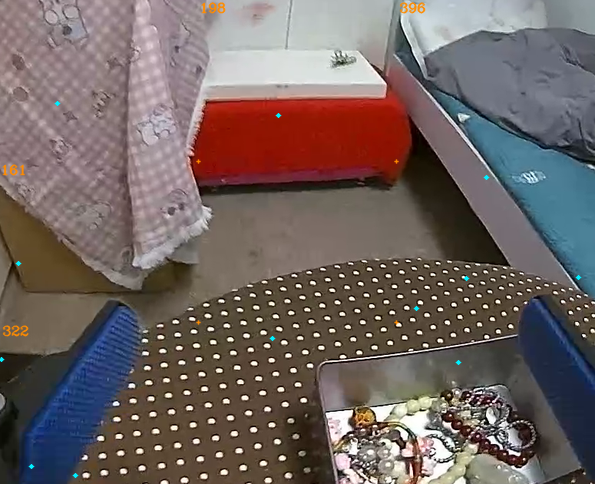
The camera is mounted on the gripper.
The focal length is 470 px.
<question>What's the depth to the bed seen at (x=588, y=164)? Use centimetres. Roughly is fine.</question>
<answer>106 cm</answer>
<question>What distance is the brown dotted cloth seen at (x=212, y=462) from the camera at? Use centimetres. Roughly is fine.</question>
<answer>26 cm</answer>
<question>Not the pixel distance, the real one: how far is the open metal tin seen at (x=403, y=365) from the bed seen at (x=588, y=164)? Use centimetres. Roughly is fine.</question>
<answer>109 cm</answer>
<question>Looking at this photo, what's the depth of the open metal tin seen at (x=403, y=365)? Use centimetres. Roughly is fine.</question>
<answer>25 cm</answer>
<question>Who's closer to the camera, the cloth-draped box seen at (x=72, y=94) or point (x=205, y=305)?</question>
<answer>Point (x=205, y=305)</answer>
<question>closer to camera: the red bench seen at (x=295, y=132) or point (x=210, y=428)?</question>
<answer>Point (x=210, y=428)</answer>
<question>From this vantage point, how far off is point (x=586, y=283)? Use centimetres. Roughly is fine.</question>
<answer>77 cm</answer>
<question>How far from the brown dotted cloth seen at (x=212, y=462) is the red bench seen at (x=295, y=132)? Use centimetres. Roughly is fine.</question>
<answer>122 cm</answer>
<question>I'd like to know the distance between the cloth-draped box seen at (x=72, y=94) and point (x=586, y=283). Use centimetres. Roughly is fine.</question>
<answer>103 cm</answer>
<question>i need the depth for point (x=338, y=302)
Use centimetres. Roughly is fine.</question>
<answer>36 cm</answer>
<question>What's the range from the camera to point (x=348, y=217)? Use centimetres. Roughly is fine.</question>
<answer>151 cm</answer>
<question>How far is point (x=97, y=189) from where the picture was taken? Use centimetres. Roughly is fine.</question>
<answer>92 cm</answer>
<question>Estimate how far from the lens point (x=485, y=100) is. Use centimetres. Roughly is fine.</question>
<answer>119 cm</answer>
